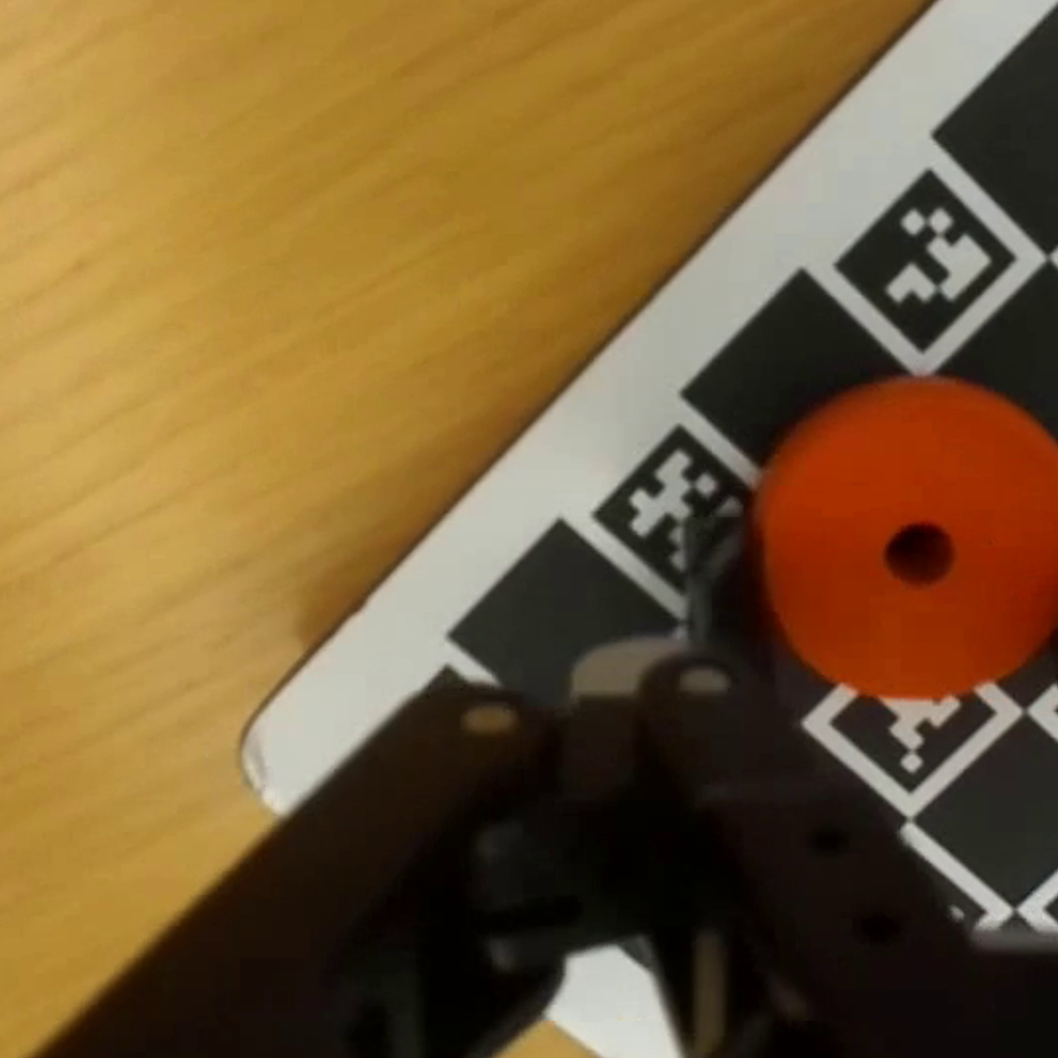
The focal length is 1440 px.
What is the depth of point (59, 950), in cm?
20.4
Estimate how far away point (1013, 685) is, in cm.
17.7
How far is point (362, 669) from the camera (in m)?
0.17
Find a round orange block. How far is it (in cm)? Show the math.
Position in the image: (915, 498)
Opposite edges: (918, 378), (918, 697)
Span in pixels = 697 - 378 = 319 px
Real span ≈ 3.6 cm
Depth = focal length × real span / span in pixels = 1440 × 3.6 / 319 = 16.3 cm
